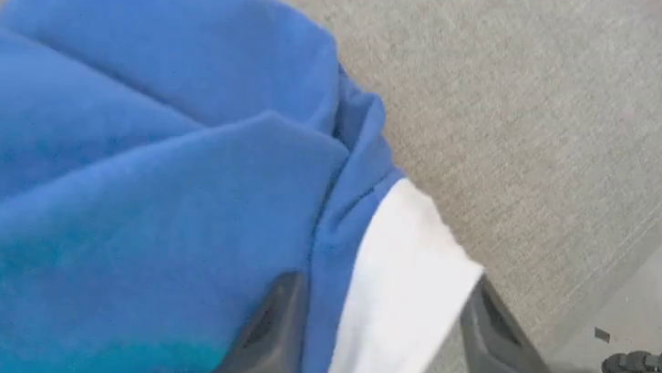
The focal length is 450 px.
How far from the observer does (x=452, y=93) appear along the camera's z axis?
0.194 metres

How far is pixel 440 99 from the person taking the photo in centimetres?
19.2

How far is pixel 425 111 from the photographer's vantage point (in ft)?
0.621

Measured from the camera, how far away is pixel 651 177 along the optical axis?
0.195 m

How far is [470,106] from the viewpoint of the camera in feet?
0.634

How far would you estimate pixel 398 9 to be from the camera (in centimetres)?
20.3

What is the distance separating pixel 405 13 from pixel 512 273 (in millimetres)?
124

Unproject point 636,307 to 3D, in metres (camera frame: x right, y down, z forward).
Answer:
(0.374, 0.149, 0.495)

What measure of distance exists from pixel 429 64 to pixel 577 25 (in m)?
0.086

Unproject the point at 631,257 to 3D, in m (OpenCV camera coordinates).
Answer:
(0.135, 0.032, 0.184)

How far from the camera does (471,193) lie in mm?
182

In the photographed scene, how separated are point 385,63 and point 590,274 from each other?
128 millimetres

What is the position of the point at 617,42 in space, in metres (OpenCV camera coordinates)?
(0.145, -0.074, 0.214)

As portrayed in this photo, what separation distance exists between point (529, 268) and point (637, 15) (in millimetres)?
154

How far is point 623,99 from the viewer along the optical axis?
20.4 cm

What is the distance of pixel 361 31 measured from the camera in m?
0.198
